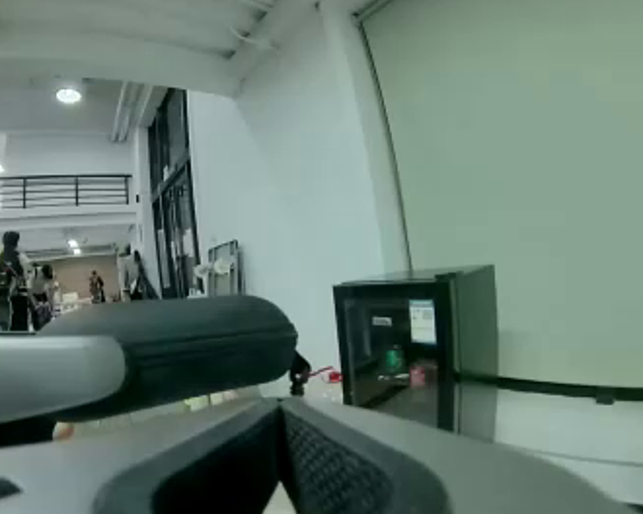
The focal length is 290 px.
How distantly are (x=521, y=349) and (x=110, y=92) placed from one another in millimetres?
8182

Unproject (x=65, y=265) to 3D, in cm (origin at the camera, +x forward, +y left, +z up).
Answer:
(640.9, 715.5, -27.3)

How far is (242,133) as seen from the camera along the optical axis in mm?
2374

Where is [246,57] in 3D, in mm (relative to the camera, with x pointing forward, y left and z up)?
(2075, 566, 1644)

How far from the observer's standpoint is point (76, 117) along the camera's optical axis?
5.485 meters

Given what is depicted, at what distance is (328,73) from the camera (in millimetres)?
1621

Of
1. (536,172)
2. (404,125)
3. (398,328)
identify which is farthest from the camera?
(404,125)

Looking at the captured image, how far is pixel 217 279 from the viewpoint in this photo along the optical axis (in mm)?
2653

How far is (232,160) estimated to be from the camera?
2534 millimetres

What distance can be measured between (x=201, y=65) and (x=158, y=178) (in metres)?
4.673

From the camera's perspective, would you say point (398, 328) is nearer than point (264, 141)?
Yes

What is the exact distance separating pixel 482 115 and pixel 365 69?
2.459ft

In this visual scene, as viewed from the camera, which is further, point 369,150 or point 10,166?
point 10,166

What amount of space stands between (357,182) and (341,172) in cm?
15.9

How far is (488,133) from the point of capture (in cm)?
121.9

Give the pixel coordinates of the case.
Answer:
(176,345)

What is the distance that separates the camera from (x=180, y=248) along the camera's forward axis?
5012 millimetres

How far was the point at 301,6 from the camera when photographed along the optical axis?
161.0cm
